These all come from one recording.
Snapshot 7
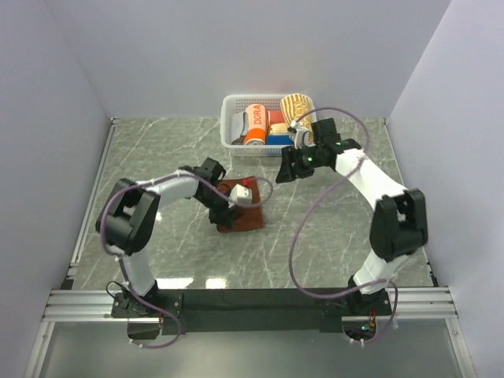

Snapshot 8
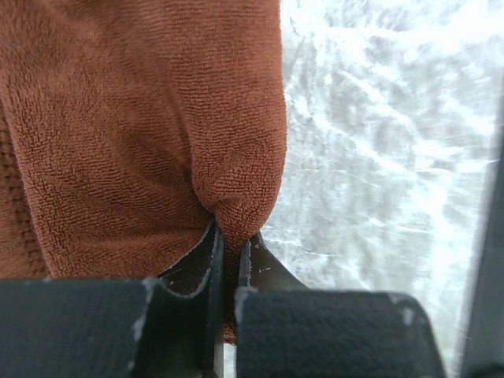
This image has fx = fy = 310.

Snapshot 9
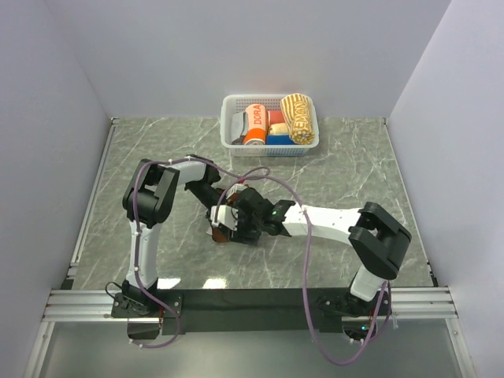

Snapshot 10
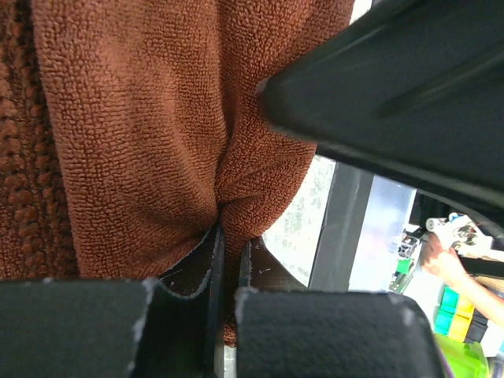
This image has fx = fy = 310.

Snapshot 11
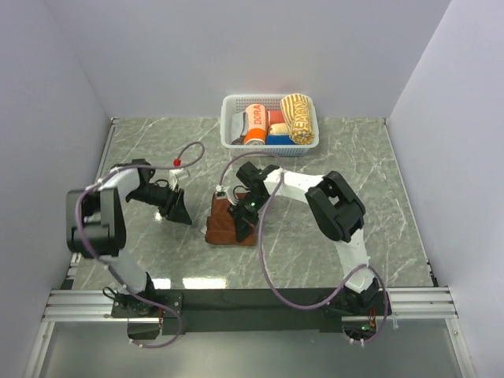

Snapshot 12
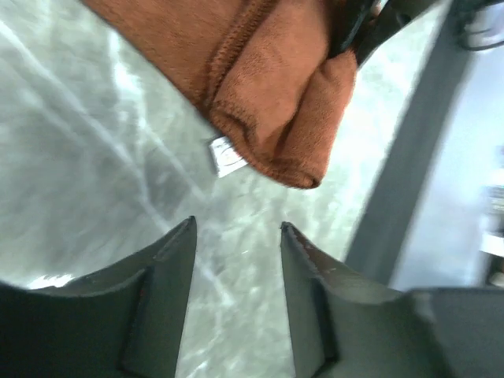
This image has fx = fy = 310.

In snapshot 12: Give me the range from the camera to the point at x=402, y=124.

About 36.3 centimeters.

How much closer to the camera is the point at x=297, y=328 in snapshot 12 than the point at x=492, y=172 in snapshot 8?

12.3 centimeters.

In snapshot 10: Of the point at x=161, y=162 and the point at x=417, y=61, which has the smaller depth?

The point at x=417, y=61.

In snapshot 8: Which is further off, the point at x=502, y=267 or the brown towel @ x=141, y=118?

The point at x=502, y=267.

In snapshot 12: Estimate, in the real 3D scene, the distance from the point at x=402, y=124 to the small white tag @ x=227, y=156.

About 25.6 centimeters.

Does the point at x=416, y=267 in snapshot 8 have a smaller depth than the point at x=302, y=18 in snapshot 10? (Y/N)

N.

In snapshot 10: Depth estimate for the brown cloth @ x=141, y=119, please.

About 9.1 centimeters.

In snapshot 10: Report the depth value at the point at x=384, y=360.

About 2.9 centimeters.

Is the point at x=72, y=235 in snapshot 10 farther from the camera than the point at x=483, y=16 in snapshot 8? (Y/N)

N.

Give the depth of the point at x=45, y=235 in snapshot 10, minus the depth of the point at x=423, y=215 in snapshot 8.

-11.9 centimeters.

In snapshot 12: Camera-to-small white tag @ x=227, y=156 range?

About 20.7 centimeters.

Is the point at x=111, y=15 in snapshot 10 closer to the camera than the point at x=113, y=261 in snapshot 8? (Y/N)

Y.

